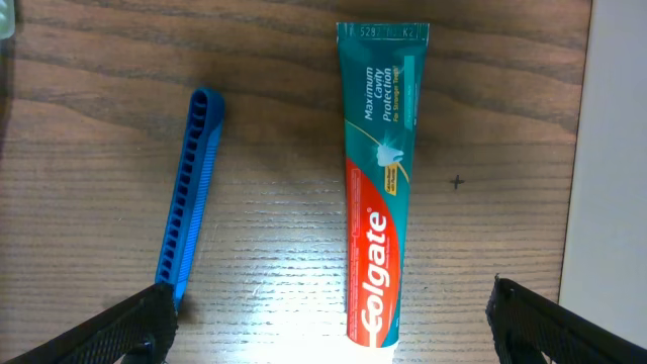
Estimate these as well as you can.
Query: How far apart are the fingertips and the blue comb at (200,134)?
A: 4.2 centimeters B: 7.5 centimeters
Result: B
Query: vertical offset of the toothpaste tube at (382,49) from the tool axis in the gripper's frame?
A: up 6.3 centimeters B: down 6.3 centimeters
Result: A
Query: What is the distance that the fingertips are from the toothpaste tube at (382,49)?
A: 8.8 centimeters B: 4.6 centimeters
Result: A
